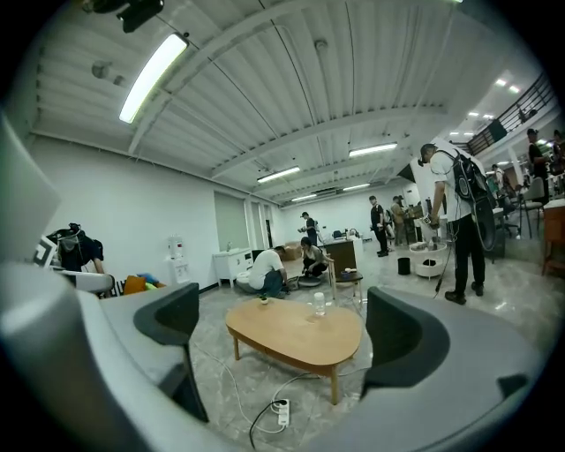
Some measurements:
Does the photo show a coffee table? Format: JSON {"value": true}
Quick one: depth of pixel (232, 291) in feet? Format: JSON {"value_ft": 8.2}
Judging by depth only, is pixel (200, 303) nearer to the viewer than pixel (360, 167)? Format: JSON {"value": true}
